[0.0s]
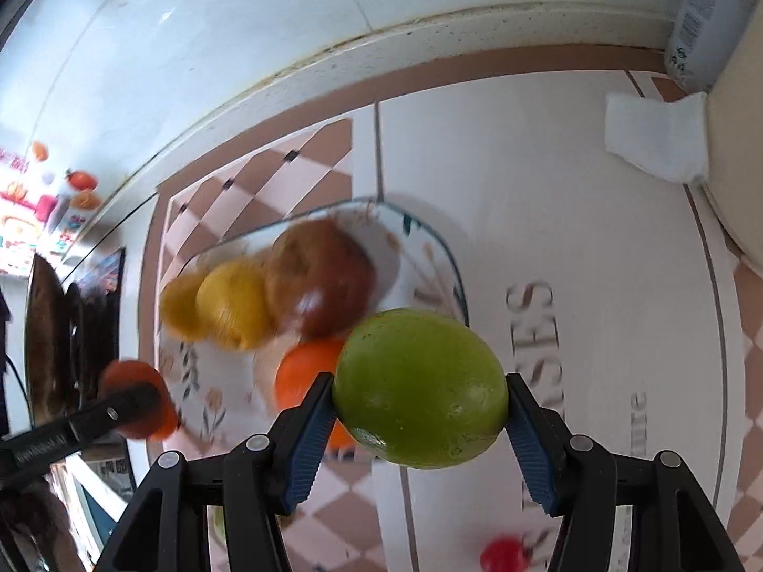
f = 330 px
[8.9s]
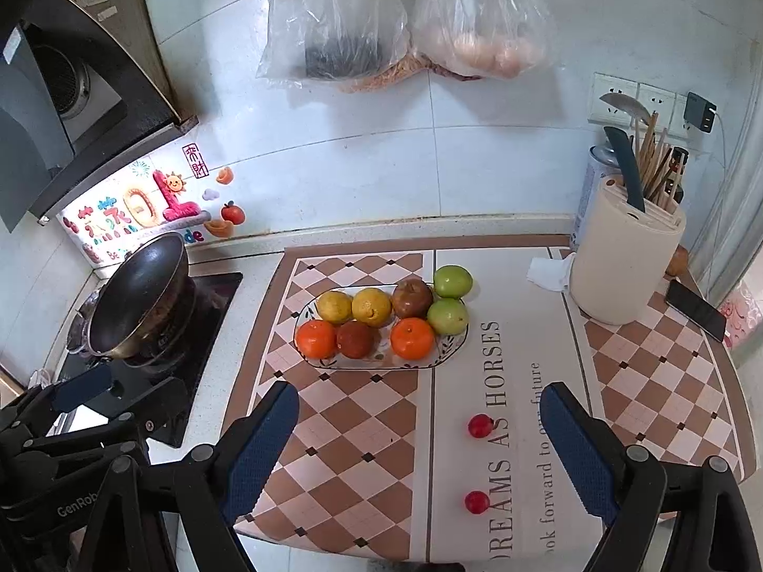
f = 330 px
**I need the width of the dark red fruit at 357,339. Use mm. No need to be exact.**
64 mm

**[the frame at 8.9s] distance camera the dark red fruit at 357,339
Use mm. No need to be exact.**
453 mm

